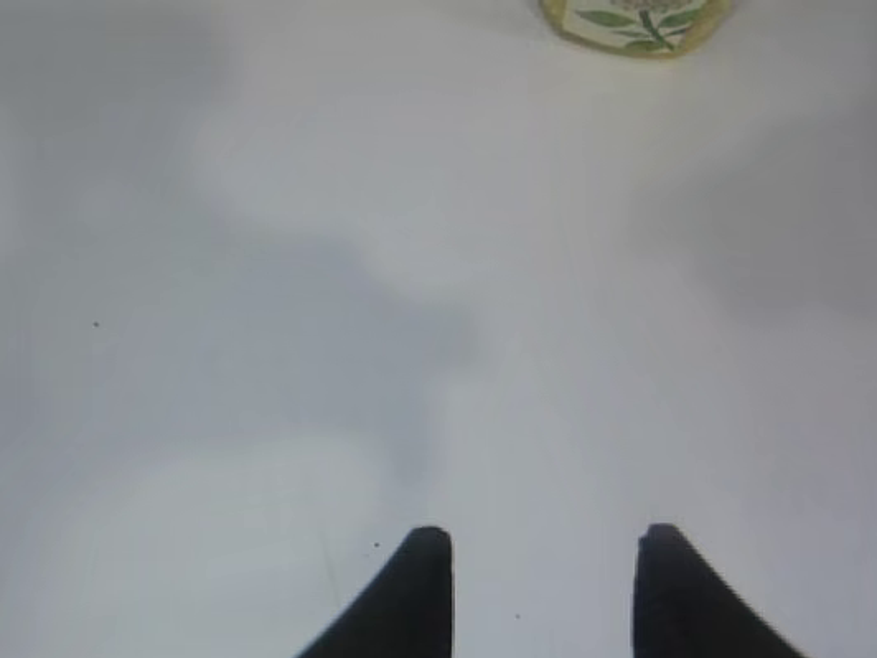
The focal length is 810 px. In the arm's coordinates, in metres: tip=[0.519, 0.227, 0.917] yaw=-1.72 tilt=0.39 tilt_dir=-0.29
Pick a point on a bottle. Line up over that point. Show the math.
Bottle: pixel (638, 28)
Going straight down, the gripper lands at: (510, 470)
Gap right in the image ≈ 0.038 m
Gap up in the image ≈ 0.139 m
Image right, in the arm's axes = (cos(yaw), sin(yaw)) = (cos(-1.72), sin(-1.72)) = (-0.149, -0.989)
Image up, in the arm's axes = (-sin(yaw), cos(yaw)) = (0.989, -0.149)
Move = gap right × image right + gap up × image up = 0.038 × (-0.149, -0.989) + 0.139 × (0.989, -0.149) = (0.132, -0.058) m
Goal = tip + move = (0.519, 0.227) + (0.132, -0.058) = (0.651, 0.169) m
Distance to move = √(0.132² + (-0.058)²) = 0.144 m
Already lined up (within 0.02 m)? 0.144 ≥ 0.02, so no
